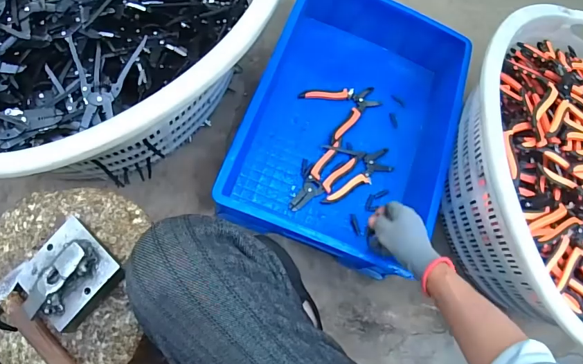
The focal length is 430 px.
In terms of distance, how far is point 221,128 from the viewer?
0.823m

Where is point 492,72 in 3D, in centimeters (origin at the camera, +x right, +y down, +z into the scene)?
(29.1, -17.6, 56.7)

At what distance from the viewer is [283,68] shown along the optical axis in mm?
860

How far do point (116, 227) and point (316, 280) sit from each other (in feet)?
1.402

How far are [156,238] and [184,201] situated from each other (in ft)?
1.506

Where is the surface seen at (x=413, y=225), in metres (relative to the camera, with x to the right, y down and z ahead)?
(0.167, 0.054, 0.569)

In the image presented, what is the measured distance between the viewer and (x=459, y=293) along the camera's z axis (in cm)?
45.2

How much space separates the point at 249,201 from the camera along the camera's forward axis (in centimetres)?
77.4

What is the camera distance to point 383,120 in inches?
34.26

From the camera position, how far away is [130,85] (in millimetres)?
554

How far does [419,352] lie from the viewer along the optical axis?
759mm

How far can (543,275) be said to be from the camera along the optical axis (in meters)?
0.497

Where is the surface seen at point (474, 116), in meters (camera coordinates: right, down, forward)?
(0.311, -0.127, 0.688)

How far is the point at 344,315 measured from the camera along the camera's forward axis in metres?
0.753

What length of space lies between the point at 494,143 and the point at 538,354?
296 mm
